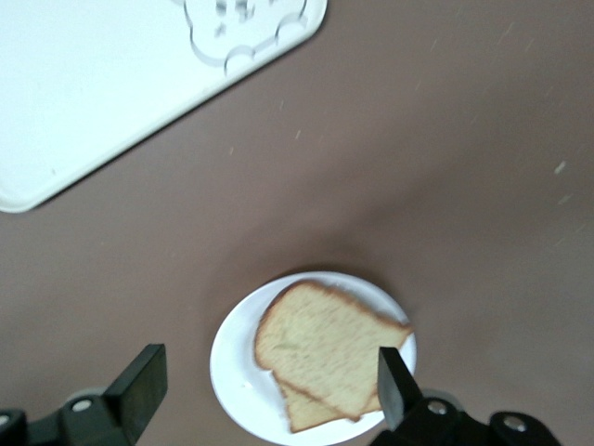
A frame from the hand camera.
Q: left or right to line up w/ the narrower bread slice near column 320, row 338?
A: The answer is right.
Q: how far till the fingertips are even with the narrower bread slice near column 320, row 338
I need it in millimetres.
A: The narrower bread slice near column 320, row 338: 200 millimetres.
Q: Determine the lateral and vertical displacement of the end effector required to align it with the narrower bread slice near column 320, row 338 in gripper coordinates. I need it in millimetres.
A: Shift 35 millimetres to the right and 82 millimetres down.
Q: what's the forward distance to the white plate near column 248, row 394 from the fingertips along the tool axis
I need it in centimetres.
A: Something like 23.3 centimetres.
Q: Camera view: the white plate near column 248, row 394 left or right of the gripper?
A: Looks like left.
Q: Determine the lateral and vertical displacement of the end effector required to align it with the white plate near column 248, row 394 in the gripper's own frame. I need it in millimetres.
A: The alignment correction needed for the white plate near column 248, row 394 in gripper coordinates is 46 millimetres to the left and 164 millimetres down.
